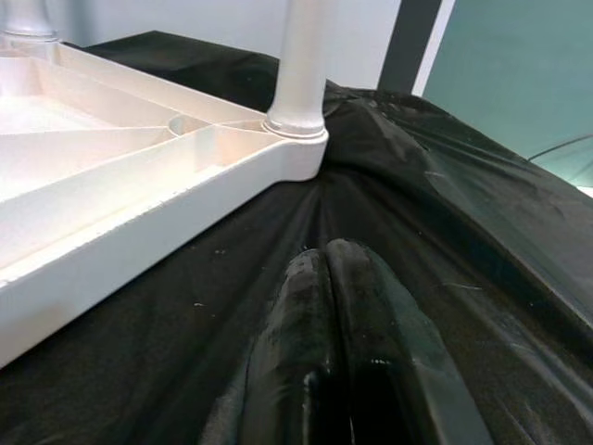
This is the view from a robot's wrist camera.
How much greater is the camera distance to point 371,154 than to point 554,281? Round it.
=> 4 inches
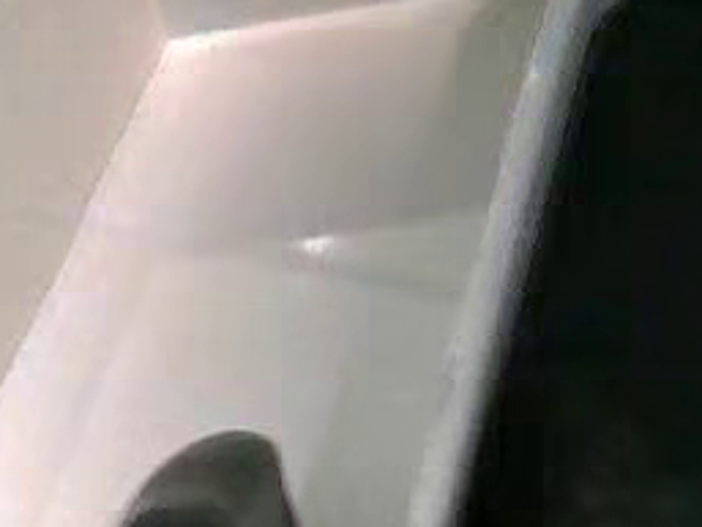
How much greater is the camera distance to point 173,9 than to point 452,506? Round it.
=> 3 inches
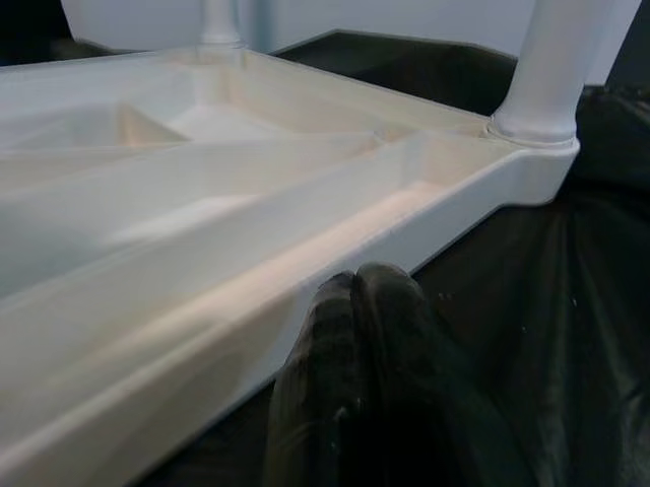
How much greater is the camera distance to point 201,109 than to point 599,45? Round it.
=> 7 inches
